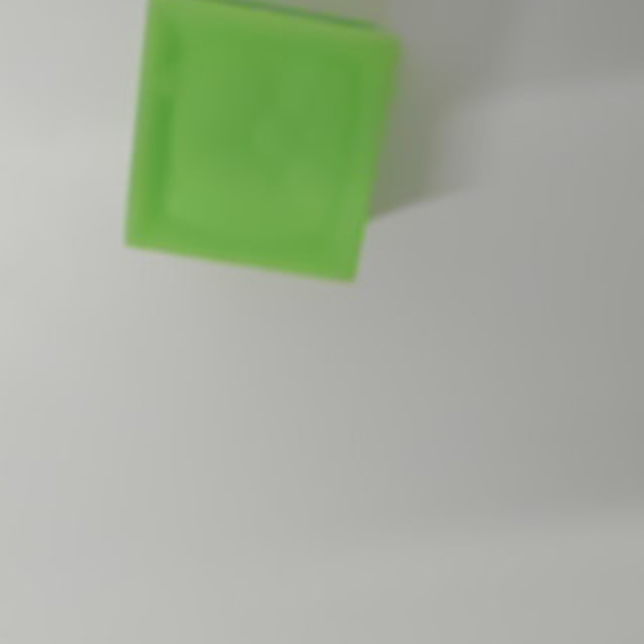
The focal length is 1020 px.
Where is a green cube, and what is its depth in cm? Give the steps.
Position in the image: (263, 99)
Edge pixels: (234, 262), (277, 9)
Size in the image = sqrt((277 - 234)^2 + (262 - 9)^2) = 257 px
Physical size ≈ 5.4 cm
Depth = focal length * physical size / size in the image = 1020 * 5.4 / 257 = 21.4 cm
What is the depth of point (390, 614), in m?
0.318
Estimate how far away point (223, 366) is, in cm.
29.1
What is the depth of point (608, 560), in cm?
31.2
